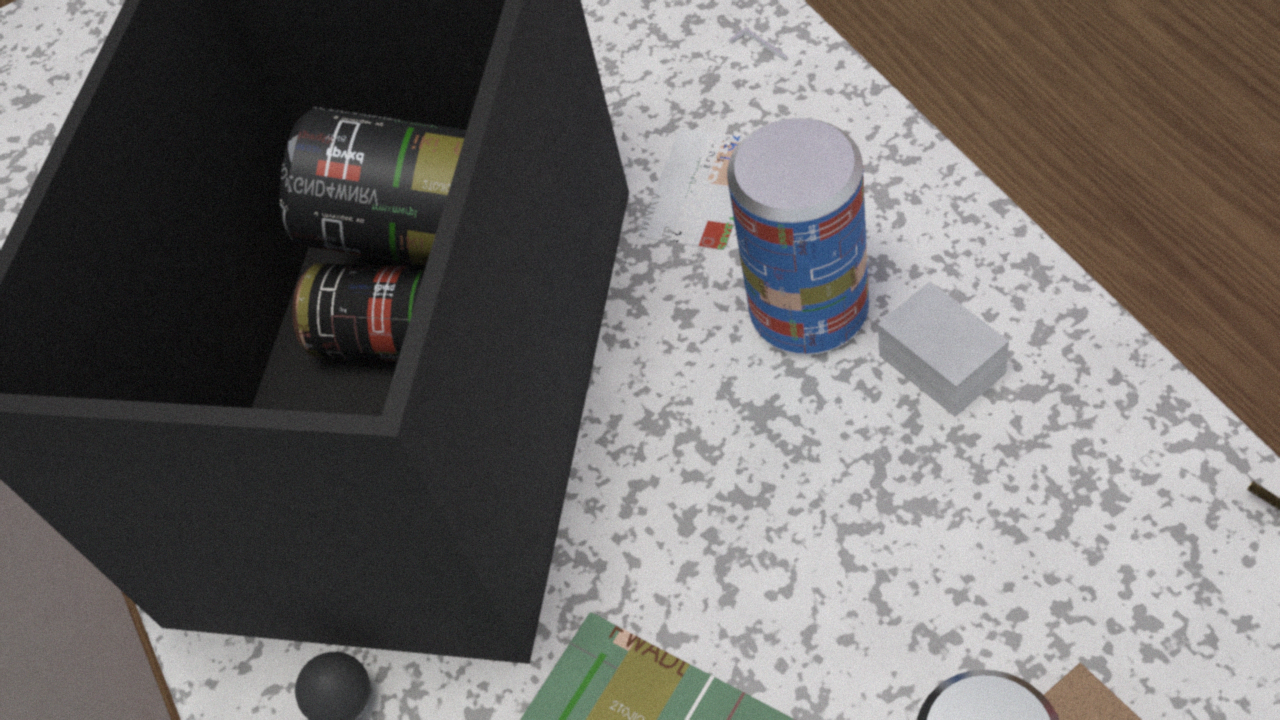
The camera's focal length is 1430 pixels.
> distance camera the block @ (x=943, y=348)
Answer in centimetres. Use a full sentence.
From where the picture was taken, the block @ (x=943, y=348) is about 72.9cm away.
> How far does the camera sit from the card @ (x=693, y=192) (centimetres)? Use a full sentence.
From the viewpoint of this photo, the card @ (x=693, y=192) is 85.1cm away.
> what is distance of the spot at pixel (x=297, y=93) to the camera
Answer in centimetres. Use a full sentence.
The distance from the camera to the spot at pixel (x=297, y=93) comes out to 82.0cm.
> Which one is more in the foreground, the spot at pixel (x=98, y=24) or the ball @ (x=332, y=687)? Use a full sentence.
From the camera's viewpoint, the closer of the spot at pixel (x=98, y=24) and the ball @ (x=332, y=687) is the ball @ (x=332, y=687).
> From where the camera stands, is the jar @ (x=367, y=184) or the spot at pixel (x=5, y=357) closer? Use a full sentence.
Between the jar @ (x=367, y=184) and the spot at pixel (x=5, y=357), the lens is nearest to the spot at pixel (x=5, y=357).
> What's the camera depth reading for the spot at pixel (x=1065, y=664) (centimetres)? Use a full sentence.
The z-distance from the camera to the spot at pixel (x=1065, y=664) is 65.9cm.
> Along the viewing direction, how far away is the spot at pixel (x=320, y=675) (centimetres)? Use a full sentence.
Seen from the camera, the spot at pixel (x=320, y=675) lies at a depth of 67.6cm.
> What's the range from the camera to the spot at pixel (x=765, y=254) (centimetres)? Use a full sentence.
The range from the camera to the spot at pixel (x=765, y=254) is 70.7cm.
